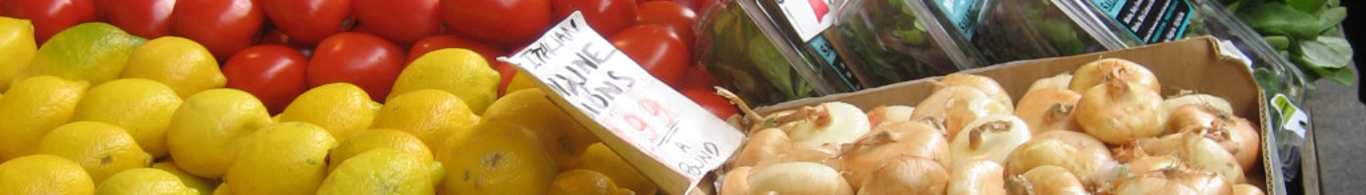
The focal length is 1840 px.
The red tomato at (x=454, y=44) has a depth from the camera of 133 centimeters.
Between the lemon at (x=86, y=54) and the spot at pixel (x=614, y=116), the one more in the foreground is the spot at pixel (x=614, y=116).
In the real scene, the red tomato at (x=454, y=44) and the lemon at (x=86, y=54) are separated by 26 centimeters, point to point.
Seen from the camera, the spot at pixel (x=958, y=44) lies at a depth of 122 centimeters.
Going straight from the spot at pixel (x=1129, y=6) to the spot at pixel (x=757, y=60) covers 24 centimeters.
